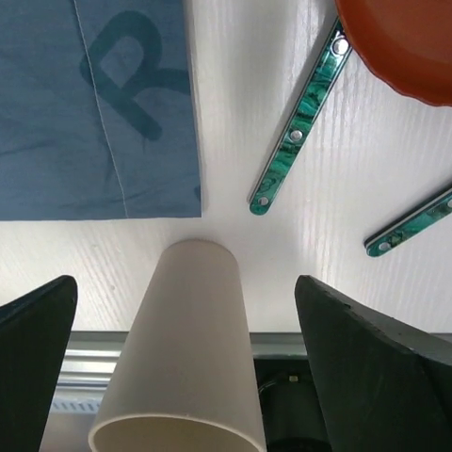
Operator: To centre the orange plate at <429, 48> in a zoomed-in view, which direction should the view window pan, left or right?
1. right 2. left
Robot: 1
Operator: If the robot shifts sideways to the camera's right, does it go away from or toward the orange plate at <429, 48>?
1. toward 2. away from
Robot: 1
